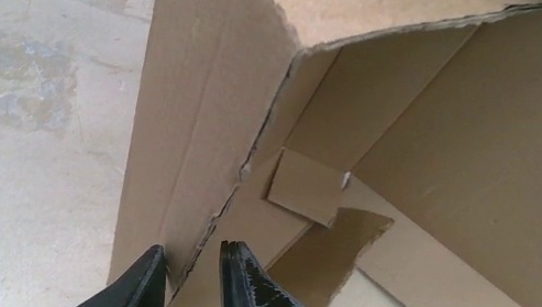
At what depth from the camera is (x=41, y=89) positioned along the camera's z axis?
0.322 meters

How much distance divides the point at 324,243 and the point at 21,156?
219 mm

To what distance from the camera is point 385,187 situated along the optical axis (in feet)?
1.193

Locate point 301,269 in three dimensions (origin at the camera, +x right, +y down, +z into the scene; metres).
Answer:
(0.021, 0.083, 0.340)

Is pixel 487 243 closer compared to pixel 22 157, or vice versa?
pixel 22 157

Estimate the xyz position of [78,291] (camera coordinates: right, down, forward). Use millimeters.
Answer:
(-116, 83, 272)

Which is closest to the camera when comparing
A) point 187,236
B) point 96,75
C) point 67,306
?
point 187,236

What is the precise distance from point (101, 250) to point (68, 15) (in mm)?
193

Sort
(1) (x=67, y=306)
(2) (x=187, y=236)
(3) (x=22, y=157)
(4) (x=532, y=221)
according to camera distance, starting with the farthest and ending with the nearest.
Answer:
(4) (x=532, y=221)
(3) (x=22, y=157)
(1) (x=67, y=306)
(2) (x=187, y=236)

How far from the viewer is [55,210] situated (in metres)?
0.287

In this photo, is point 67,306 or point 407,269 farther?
point 407,269

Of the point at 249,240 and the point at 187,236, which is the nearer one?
the point at 187,236

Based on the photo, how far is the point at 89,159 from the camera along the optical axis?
1.036 ft

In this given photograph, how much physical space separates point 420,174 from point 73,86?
257mm

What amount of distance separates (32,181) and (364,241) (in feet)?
0.779

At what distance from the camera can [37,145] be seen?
0.302m

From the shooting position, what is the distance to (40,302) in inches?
10.19

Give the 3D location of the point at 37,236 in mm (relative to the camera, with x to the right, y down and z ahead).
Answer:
(-144, 51, 276)

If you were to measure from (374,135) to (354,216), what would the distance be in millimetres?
69

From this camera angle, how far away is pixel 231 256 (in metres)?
0.130

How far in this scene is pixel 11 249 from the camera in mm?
264

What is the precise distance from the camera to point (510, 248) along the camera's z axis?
35.2cm

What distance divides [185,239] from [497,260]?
12.15 inches
